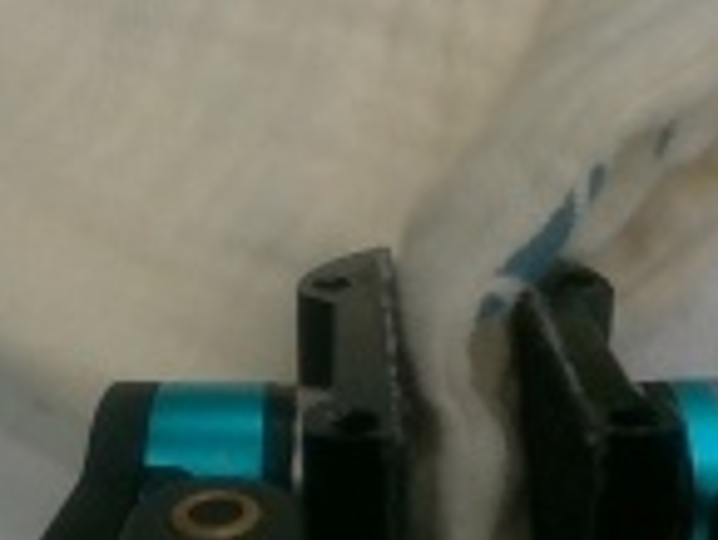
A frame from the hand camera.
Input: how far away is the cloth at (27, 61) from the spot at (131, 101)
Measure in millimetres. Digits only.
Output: 19
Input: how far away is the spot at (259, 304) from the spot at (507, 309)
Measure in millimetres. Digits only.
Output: 29
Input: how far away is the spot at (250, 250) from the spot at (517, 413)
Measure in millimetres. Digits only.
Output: 38
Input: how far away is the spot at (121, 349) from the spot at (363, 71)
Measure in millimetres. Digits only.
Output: 43
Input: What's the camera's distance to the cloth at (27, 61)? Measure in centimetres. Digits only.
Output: 14.2
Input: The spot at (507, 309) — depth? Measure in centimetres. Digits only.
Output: 9.6
